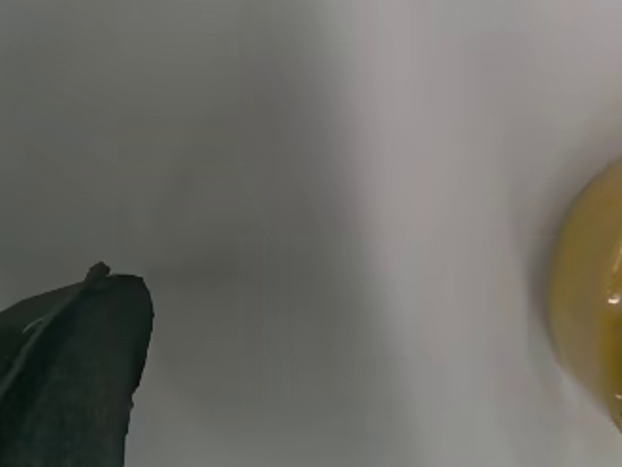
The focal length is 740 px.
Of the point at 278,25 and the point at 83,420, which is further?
the point at 278,25

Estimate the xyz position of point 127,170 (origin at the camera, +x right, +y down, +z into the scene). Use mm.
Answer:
(-25, -9, 102)

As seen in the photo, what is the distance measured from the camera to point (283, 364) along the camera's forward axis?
0.11 metres

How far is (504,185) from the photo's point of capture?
0.346 ft

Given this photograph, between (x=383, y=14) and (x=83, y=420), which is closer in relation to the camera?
(x=83, y=420)

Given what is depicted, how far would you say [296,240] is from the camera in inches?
4.15

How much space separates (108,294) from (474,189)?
5.2cm

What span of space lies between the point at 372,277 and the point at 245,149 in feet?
0.08

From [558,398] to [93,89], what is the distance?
0.08 meters

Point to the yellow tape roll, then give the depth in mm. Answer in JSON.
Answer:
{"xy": [596, 289], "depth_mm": 93}

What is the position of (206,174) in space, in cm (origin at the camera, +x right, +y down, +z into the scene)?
(-1.4, -0.8, 10.3)

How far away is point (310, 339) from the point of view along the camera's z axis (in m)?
0.11

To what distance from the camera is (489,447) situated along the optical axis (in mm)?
114

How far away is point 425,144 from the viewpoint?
0.10 meters

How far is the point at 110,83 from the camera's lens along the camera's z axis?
0.10 m

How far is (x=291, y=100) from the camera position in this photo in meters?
0.10
